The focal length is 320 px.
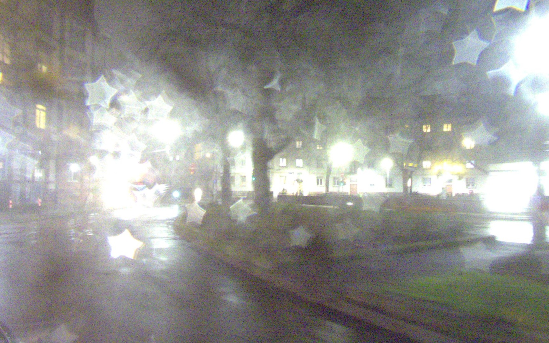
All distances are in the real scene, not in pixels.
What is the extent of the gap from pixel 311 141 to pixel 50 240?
47.7 m

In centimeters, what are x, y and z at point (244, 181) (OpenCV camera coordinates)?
(-506, 162, 5344)

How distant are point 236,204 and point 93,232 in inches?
249

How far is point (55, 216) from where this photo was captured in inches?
618

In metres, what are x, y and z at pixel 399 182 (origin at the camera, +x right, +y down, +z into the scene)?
(21.30, 1.80, 55.83)

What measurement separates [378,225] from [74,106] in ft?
90.4

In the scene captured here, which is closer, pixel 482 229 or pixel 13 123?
pixel 482 229

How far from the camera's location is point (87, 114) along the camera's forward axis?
90.2 ft

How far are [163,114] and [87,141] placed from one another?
1796cm

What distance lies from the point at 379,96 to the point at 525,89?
2200 millimetres

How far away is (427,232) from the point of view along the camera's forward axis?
7.66 m

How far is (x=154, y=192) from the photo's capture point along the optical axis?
7169 cm

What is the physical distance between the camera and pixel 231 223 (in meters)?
9.93

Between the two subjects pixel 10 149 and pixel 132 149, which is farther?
pixel 132 149

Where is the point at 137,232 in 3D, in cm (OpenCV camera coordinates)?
(-474, 205, 1087)

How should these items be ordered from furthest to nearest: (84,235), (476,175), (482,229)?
(476,175), (84,235), (482,229)

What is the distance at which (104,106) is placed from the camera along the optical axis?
93.1 ft

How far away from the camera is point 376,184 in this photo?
184 ft

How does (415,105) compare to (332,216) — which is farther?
(415,105)

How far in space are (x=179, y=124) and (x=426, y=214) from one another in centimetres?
1320

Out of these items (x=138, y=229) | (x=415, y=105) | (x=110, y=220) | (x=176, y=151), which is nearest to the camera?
(x=138, y=229)

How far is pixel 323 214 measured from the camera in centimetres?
920

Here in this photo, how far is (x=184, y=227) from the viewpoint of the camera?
1111 cm
